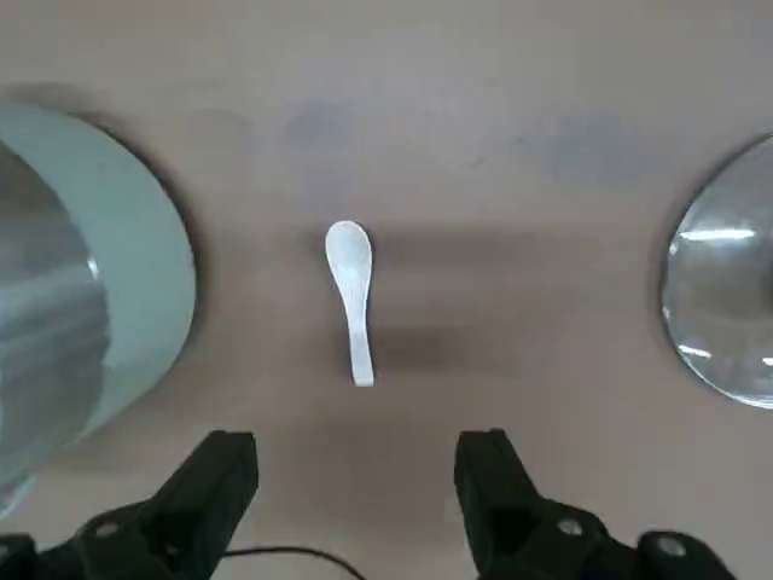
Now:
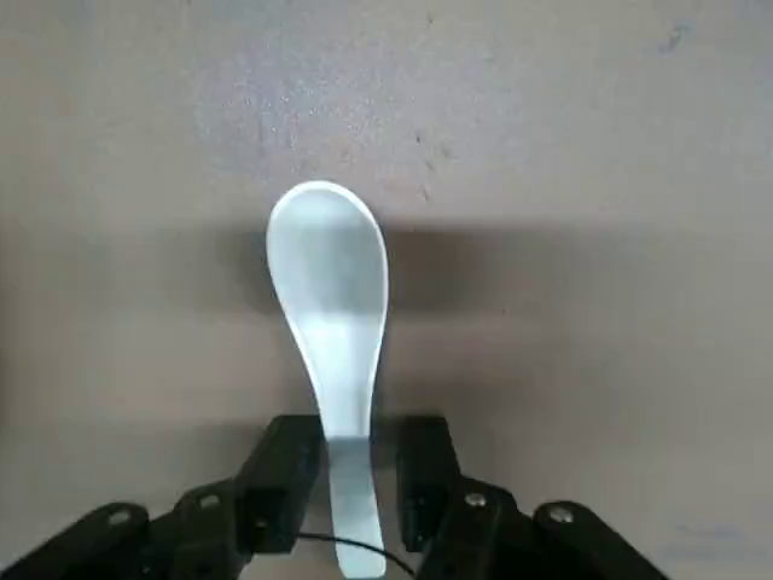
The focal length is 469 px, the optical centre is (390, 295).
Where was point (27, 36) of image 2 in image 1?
[234, 165]
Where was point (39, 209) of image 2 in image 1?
[233, 229]
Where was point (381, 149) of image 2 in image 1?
[368, 204]
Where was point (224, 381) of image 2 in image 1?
[306, 298]
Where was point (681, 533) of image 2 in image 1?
[501, 363]
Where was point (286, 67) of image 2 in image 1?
[332, 174]
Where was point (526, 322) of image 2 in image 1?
[428, 272]
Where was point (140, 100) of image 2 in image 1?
[275, 187]
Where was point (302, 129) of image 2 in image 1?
[338, 197]
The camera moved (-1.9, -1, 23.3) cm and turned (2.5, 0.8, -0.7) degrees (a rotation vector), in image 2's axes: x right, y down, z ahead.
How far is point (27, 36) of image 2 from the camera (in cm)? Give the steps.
Same point in image 1: (234, 165)
Lens distortion: small
Corrected for the turn = (234, 165) rotated by (-2.5, -0.8, 0.7) degrees = (230, 184)
Disparity in x = 230 − 27 = 203 px
Pixels from centre = 230 − 390 = -160 px
Depth = (focal length × move right − pixels from centre × move ahead) / disparity = (469 × (-1.9) − (-160) × 23.3) / 203 = (-891.1 − (-3728)) / 203 = 2836.9 / 203 = 14.0 cm
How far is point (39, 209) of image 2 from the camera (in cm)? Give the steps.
Same point in image 1: (233, 229)
Lens distortion: small
Corrected for the turn = (233, 229) rotated by (-2.5, -0.8, 0.7) degrees = (227, 248)
Disparity in x = 227 − 39 = 188 px
Pixels from centre = 227 − 390 = -163 px
Depth = (focal length × move right − pixels from centre × move ahead) / disparity = (469 × (-1.9) − (-163) × 23.3) / 188 = (-891.1 − (-3797.9)) / 188 = 2906.8 / 188 = 15.5 cm
